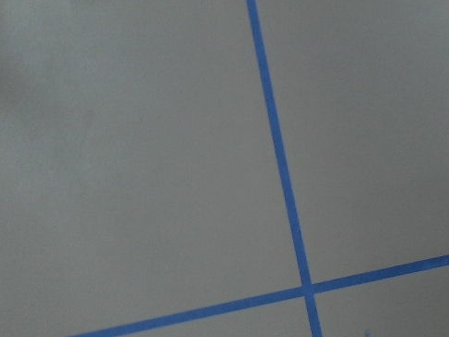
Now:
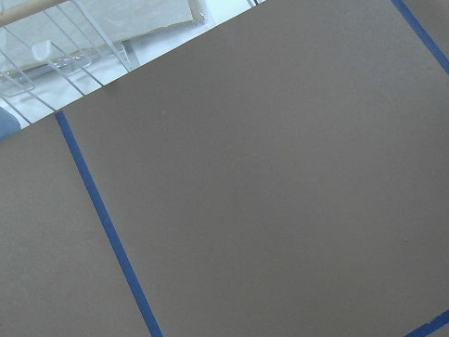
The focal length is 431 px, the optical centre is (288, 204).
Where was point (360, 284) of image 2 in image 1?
out of view
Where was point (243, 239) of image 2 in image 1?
[386, 107]
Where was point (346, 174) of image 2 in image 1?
out of view
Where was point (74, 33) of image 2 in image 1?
out of view
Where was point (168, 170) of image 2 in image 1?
[330, 18]
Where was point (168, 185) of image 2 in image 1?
[326, 33]
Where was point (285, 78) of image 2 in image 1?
out of view
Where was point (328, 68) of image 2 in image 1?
out of view
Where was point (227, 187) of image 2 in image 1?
[385, 51]
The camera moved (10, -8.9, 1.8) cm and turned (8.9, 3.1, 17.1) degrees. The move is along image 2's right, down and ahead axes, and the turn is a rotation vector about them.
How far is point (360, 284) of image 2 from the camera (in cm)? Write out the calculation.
In image 1: out of view, so can't triangulate
Depth by eye ~ 42.5 cm
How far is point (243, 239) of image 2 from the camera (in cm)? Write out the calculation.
In image 1: (386, 107)
Lens distortion: small
Corrected for the turn = (386, 107) rotated by (-8.9, -3.1, -17.1) degrees = (338, 155)
Shift in x = 338 - 243 = 95 px
Pixels from centre = 338 - 288 = 50 px
Depth = (focal length * move right - pixels from centre * move ahead) / shift = (431 * 10 - 50 * 1.8) / 95 = (4310 - 90) / 95 = 4220 / 95 = 44.4 cm
